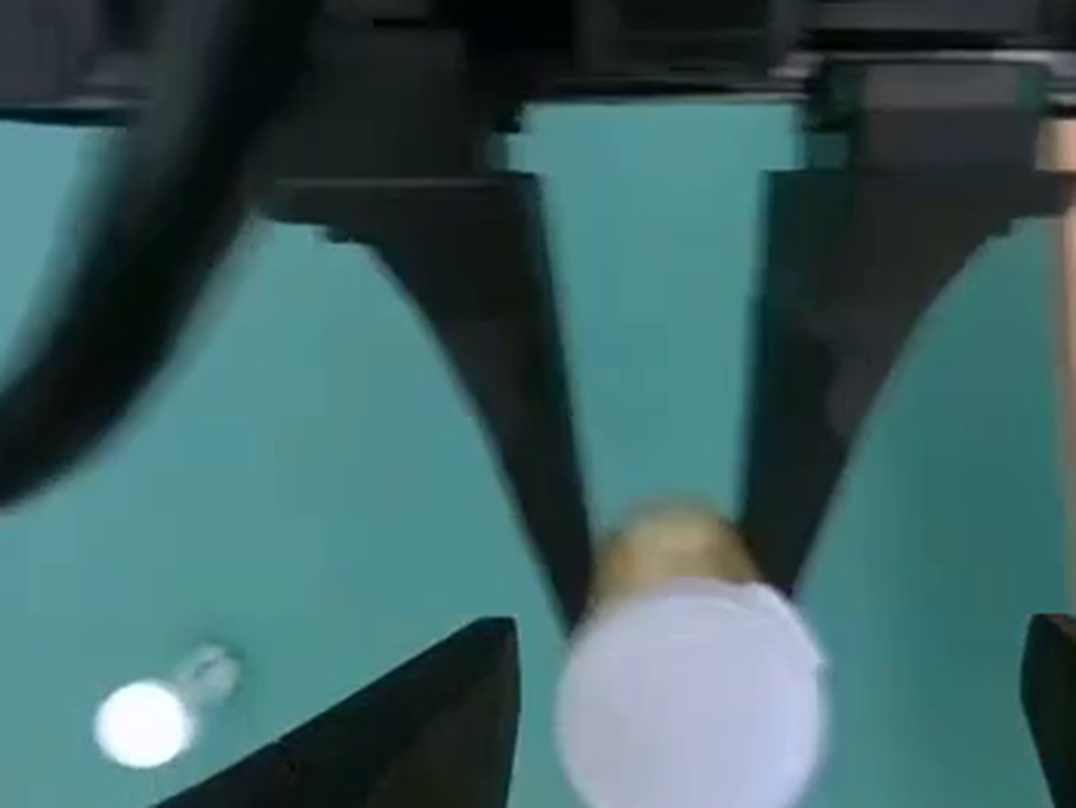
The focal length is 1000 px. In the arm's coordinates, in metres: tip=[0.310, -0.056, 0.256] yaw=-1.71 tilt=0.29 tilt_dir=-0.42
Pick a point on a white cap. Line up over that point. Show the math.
White cap: pixel (692, 683)
Spot straight below the gripper: (770, 652)
Gap right in the image ~ -0.010 m
Gap up in the image ~ 0.002 m
Image right, in the arm's axes = (cos(yaw), sin(yaw)) = (cos(-1.71), sin(-1.71)) = (-0.139, -0.990)
Image up, in the arm's axes = (-sin(yaw), cos(yaw)) = (0.990, -0.139)
Move = gap right * image right + gap up * image up = -0.010 * (-0.139, -0.990) + 0.002 * (0.990, -0.139) = (0.003, 0.010) m
New position = tip + move = (0.310, -0.056) + (0.003, 0.010) = (0.313, -0.046) m
Length of the move = sqrt(0.003**2 + 0.010**2) = 0.010 m
Lined up already (within 0.02 m)? 0.010 < 0.02, so yes
